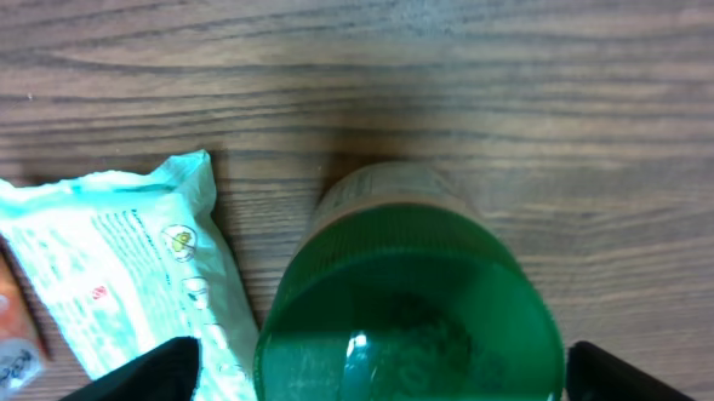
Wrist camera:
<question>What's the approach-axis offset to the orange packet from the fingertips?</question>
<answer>2.0 inches.</answer>
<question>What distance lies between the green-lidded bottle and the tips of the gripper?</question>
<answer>0.7 inches.</answer>
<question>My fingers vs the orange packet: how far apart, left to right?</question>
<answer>Left by 5.9 inches.</answer>
